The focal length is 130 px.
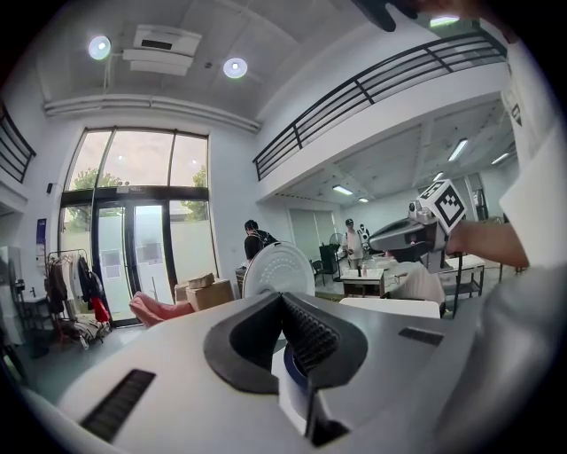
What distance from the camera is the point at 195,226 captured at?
271.2 centimetres

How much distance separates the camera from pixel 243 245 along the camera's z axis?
3.09m

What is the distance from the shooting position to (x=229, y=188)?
314.1 centimetres

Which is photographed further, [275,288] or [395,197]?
[395,197]

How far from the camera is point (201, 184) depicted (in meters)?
2.94

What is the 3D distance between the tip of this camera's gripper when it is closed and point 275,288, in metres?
0.27

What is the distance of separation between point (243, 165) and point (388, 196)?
228.31 inches

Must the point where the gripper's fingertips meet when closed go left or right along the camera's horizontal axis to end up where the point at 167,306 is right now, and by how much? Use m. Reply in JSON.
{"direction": "left", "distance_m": 1.469}

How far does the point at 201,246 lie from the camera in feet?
8.88

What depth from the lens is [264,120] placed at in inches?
136.90

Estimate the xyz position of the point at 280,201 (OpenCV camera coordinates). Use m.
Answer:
(-0.020, -0.808, 4.124)

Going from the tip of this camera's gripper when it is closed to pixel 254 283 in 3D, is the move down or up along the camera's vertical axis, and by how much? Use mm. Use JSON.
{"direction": "down", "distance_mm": 83}

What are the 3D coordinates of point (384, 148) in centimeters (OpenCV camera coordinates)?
(209.8, -161.3, 209.3)

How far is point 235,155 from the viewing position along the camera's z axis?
339.8cm

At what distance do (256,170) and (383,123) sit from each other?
326.7 cm

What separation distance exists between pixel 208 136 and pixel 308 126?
9.175ft

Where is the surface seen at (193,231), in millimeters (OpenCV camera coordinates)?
(-1940, 96, 2667)

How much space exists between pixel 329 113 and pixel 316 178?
62.02 inches

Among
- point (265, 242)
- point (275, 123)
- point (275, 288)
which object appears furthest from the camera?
point (275, 123)

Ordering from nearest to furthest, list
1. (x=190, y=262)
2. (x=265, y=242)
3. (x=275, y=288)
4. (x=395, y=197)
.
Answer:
(x=275, y=288) → (x=265, y=242) → (x=190, y=262) → (x=395, y=197)

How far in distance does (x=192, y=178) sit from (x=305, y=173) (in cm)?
264.8

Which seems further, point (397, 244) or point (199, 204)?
point (199, 204)

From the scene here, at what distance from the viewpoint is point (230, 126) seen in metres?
3.18

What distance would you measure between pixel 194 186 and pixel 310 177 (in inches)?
112.80

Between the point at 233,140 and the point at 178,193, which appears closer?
the point at 178,193

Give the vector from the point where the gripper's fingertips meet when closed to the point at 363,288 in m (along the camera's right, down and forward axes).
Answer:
(1.312, 0.924, 1.722)

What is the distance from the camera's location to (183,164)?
2704 millimetres
